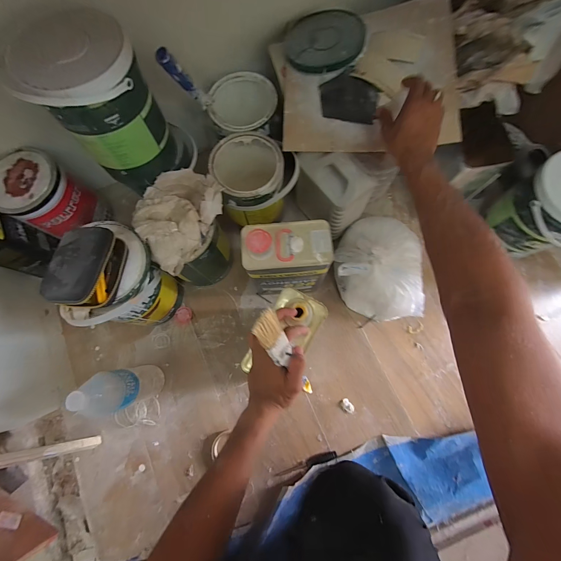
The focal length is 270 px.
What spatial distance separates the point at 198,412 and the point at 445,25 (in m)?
1.00

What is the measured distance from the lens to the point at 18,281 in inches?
27.17

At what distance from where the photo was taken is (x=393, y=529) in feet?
0.80

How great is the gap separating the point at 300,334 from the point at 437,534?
1.903 ft

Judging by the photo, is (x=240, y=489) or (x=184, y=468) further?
(x=184, y=468)

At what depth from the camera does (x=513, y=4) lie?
511 millimetres

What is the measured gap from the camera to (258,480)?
616mm

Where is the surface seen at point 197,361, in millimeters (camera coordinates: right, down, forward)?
(-214, 208, 690)

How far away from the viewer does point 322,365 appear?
26.75 inches

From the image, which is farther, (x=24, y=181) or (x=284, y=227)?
(x=24, y=181)

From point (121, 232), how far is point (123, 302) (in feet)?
0.49

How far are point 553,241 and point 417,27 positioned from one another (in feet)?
1.73

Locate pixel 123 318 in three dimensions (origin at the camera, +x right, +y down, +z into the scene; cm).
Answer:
(-31.4, 7.6, 53.8)

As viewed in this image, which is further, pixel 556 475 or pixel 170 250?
pixel 170 250

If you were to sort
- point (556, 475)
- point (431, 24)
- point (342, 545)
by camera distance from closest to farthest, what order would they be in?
point (556, 475) < point (342, 545) < point (431, 24)

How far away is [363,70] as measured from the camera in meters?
0.56

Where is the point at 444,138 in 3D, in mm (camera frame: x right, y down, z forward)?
(313, -271, 512)

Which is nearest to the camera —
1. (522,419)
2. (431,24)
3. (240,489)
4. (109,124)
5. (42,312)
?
(522,419)

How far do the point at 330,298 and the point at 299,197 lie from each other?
28.9cm

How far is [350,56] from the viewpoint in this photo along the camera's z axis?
1.831 feet

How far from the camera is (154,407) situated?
653 mm

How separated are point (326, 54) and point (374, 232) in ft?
1.28

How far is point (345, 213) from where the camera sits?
0.61 meters
